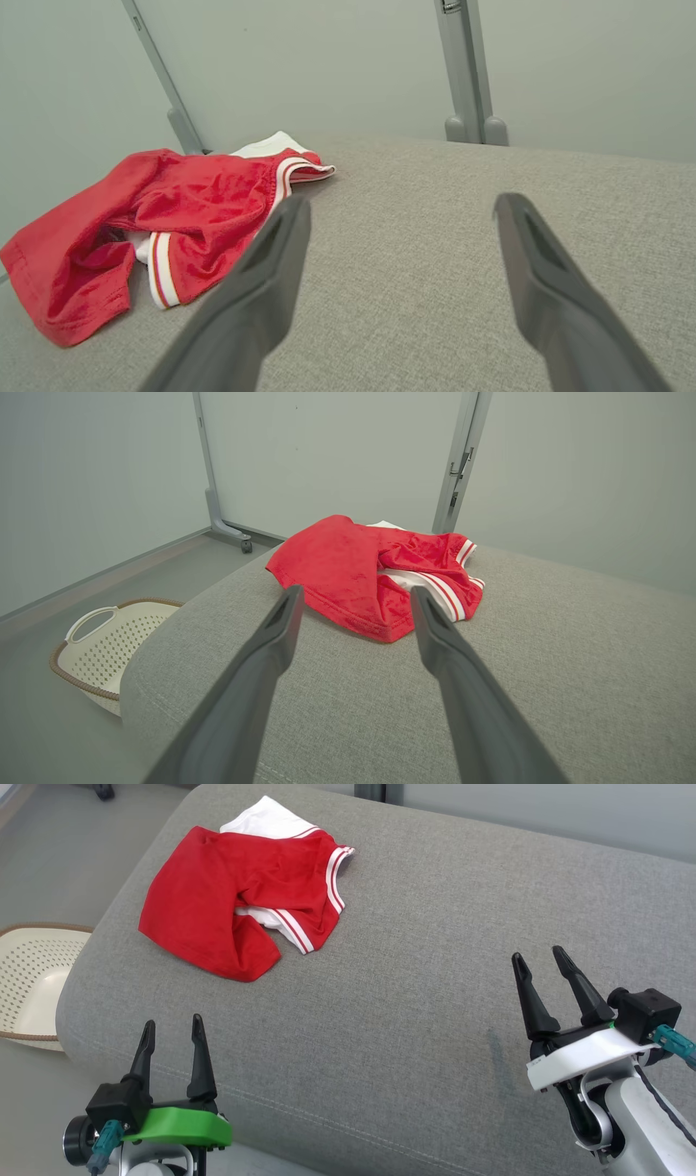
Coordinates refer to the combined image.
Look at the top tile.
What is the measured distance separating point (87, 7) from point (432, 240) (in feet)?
3.872

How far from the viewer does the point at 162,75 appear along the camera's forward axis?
130.5 cm

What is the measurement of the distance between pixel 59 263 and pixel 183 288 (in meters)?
0.112

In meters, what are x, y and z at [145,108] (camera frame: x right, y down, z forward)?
(-0.541, -0.234, 1.315)

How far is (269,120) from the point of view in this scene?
1.133m

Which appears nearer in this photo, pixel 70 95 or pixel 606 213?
pixel 606 213

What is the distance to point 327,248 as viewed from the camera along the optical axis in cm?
34.9

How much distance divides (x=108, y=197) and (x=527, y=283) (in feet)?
1.370

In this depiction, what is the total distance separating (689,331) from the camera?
0.687ft

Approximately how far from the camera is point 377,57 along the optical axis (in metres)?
0.822

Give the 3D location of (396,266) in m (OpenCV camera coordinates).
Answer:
(0.031, 0.046, 0.309)

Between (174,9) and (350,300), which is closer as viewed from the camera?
(350,300)

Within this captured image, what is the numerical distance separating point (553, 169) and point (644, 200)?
3.16 inches

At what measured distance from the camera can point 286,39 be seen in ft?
3.098

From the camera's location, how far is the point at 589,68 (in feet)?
2.019

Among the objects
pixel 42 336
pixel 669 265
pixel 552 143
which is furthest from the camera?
pixel 552 143

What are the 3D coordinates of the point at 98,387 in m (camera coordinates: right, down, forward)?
(-0.156, 0.119, 0.313)

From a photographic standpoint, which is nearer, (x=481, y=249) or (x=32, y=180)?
(x=481, y=249)

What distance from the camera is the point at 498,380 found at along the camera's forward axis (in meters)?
0.220

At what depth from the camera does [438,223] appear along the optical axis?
337 millimetres

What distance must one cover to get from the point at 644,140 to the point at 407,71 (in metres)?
0.379

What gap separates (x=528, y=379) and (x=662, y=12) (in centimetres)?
51.9

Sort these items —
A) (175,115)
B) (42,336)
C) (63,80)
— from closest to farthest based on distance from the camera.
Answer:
1. (42,336)
2. (63,80)
3. (175,115)
